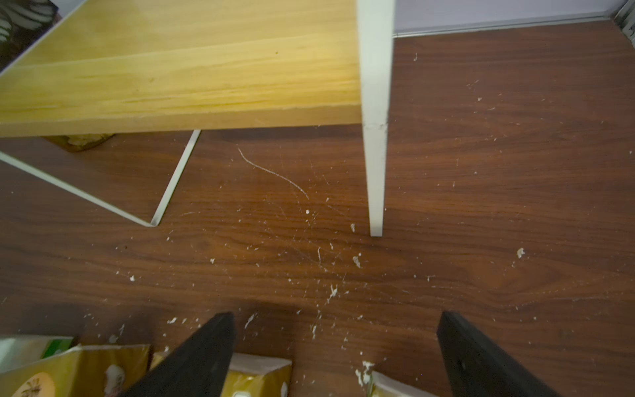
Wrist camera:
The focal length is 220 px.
which one closer to camera, point (528, 98) or the shelf located at (206, 85)?

the shelf located at (206, 85)

Quick one: depth of point (569, 195), in centimeters?

approximately 23.9 centimetres

Is the camera closer to point (426, 337) than to point (312, 229)?

yes

Estimate the distance from the camera to point (128, 346). Answer in centimeters.

approximately 20.2 centimetres

